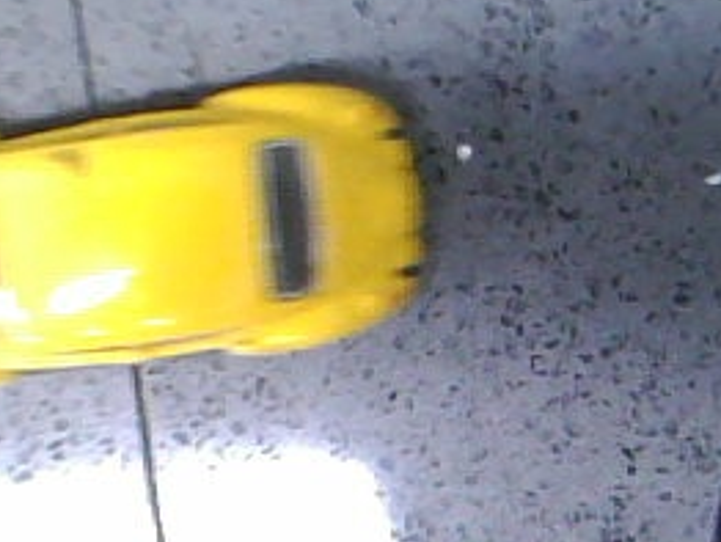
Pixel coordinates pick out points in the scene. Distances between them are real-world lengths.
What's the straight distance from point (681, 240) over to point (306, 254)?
Approx. 2.8in
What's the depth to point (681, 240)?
Approx. 9.8in
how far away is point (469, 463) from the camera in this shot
Approx. 9.9in
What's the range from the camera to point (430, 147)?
Approx. 9.9in
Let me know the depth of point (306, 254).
Approx. 9.0in
